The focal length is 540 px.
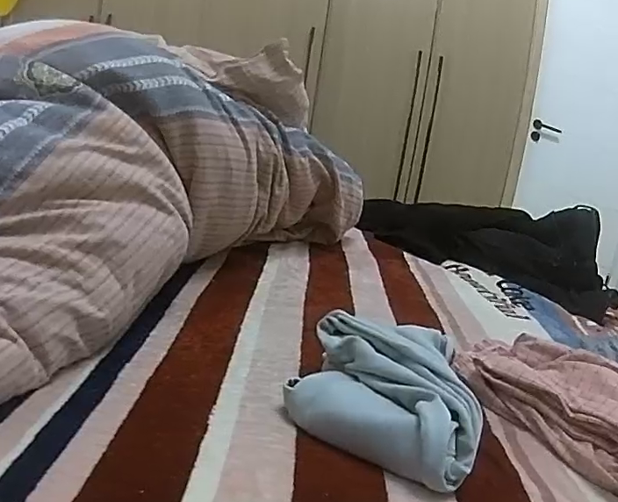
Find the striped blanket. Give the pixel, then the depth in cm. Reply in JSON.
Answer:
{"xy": [169, 423], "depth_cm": 44.9}

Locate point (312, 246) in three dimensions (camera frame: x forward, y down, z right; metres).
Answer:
(1.121, -0.010, 0.008)

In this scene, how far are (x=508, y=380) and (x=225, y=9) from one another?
5.994ft

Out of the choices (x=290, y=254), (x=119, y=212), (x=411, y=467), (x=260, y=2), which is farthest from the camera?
(x=260, y=2)

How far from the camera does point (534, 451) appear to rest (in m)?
0.486

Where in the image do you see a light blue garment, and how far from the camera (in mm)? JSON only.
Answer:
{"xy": [389, 397], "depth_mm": 471}

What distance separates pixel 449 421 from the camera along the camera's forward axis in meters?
0.405

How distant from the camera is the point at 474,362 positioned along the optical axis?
1.926 feet

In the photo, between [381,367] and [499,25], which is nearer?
[381,367]

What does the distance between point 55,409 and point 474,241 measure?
95.6cm

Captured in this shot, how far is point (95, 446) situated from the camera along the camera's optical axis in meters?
0.395

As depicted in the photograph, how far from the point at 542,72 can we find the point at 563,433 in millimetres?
2570

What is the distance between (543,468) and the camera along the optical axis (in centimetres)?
45.4

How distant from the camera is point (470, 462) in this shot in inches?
15.52

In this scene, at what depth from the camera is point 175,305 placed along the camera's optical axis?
730mm

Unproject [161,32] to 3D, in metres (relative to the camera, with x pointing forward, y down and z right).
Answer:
(1.940, -0.879, -0.536)

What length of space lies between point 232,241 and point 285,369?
388 mm

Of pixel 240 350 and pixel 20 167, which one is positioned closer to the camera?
pixel 20 167

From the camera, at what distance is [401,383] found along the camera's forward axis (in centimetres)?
47.3
